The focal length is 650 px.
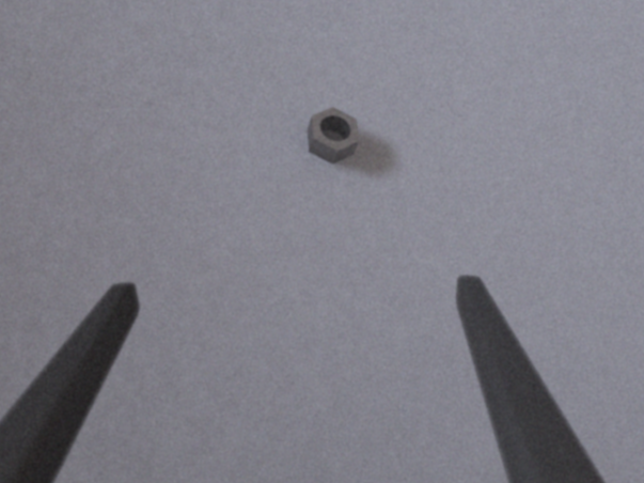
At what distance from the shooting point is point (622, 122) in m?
0.264

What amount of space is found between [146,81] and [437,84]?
0.109m

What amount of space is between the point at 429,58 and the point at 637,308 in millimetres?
122

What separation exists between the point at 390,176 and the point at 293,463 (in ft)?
0.336

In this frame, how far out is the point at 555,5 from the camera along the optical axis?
11.44 inches

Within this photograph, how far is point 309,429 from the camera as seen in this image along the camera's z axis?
0.182m

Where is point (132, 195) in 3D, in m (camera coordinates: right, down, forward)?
(-0.059, -0.014, 0.204)

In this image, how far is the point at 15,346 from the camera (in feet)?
0.579

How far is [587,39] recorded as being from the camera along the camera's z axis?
284 millimetres

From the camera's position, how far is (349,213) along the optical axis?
21.7 cm

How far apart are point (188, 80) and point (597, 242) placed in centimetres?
15.7

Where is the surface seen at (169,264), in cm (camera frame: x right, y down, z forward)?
(-4.6, 0.7, 19.6)

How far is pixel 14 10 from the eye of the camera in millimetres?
228

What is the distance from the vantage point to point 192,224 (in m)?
0.204
